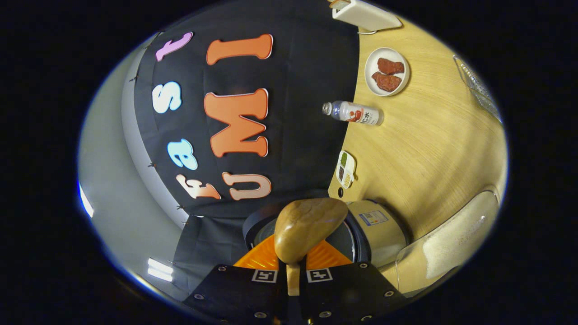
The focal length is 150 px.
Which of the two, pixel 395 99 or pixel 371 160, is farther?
pixel 371 160

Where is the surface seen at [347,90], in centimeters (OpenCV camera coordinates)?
(25.0, -37.1, 51.4)

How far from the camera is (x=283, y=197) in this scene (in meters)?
0.959

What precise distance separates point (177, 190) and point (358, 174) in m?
1.234

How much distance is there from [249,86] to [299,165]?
516 millimetres

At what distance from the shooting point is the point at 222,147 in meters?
0.683

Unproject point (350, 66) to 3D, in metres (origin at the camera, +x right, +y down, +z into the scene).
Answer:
(0.255, -0.476, 0.434)

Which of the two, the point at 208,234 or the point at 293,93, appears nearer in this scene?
the point at 293,93

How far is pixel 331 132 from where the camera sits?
2.157ft

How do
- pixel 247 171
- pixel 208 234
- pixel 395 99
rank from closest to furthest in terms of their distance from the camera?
pixel 395 99, pixel 247 171, pixel 208 234

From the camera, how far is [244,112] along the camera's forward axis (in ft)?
1.879

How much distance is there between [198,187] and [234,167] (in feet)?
1.242

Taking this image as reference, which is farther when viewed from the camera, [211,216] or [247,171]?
[211,216]

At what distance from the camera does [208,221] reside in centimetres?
101.6

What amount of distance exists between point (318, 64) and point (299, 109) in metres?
0.243

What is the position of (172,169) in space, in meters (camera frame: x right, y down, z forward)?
(-0.802, 0.025, 0.756)

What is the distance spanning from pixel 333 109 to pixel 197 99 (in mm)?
587

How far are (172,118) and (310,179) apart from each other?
2.936ft

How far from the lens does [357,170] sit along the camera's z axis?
0.563m

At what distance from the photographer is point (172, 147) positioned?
658 millimetres

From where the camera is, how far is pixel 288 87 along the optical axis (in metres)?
0.513

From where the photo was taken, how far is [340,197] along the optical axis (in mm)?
746

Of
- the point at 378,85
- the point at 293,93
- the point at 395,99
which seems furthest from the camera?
the point at 293,93
